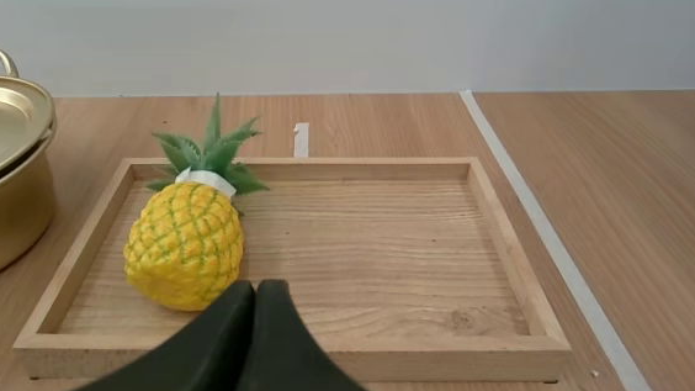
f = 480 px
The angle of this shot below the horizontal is 39 deg.
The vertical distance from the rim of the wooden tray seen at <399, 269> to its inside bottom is 16mm.
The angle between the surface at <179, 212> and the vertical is 86 deg.
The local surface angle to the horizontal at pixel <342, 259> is 1 deg.
